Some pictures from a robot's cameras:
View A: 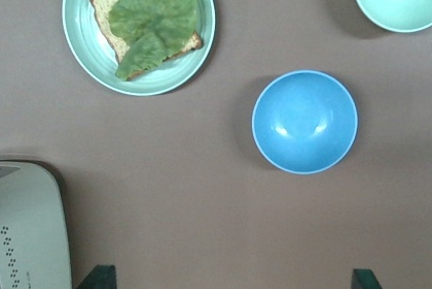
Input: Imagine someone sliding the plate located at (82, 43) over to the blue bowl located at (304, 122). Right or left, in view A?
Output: right
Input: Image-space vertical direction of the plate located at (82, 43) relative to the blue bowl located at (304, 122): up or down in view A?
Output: up
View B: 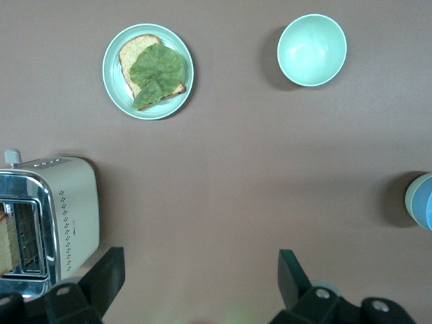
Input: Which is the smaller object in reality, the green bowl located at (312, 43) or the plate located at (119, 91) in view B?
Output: the green bowl
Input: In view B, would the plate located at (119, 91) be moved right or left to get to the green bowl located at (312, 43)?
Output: right
